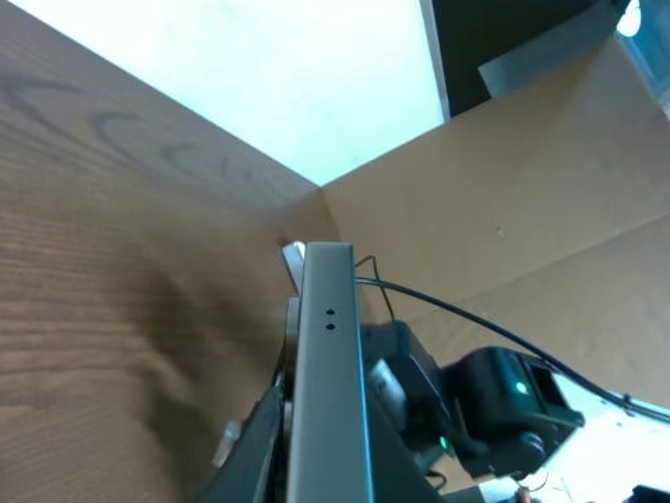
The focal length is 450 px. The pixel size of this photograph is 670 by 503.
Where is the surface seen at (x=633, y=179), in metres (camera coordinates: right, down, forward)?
(0.629, -0.152, 0.951)

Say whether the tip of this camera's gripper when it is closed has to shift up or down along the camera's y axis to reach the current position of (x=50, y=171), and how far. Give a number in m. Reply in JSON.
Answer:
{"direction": "up", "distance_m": 0.099}

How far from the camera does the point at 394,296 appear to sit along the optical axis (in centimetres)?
110.8

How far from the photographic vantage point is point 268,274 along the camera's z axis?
0.682 m

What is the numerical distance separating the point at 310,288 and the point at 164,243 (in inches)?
15.93

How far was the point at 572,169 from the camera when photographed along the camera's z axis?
39.08 inches

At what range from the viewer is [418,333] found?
1.077 metres

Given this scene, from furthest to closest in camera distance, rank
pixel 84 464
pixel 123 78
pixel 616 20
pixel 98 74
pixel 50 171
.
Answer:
pixel 616 20 > pixel 123 78 > pixel 98 74 > pixel 50 171 > pixel 84 464

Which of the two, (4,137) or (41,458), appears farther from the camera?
(4,137)

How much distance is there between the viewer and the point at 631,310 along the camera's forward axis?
0.934 m

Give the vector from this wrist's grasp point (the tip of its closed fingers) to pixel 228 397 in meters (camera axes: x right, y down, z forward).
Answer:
(-0.107, 0.114, 0.363)

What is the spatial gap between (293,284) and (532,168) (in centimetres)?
62.9

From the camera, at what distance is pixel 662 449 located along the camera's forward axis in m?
0.313

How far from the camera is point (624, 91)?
0.966 metres

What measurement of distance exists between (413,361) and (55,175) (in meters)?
0.318

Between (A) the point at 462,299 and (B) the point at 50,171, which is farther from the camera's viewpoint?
(A) the point at 462,299

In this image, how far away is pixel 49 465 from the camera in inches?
10.43

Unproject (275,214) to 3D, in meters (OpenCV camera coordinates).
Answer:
(-0.107, -0.067, 0.820)

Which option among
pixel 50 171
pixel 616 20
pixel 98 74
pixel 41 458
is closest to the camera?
pixel 41 458

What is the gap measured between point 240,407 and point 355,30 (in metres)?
0.523

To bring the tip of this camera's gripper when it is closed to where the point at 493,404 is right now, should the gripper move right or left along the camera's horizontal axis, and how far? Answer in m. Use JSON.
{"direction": "right", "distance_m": 0.104}

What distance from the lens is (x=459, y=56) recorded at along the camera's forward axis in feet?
3.240

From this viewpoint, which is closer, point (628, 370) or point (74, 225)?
point (74, 225)

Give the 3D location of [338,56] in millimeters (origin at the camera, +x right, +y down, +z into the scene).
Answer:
(5, -296, 688)

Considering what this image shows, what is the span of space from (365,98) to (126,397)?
2.209 ft

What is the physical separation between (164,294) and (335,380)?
388mm

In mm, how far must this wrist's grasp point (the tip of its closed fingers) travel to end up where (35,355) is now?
271
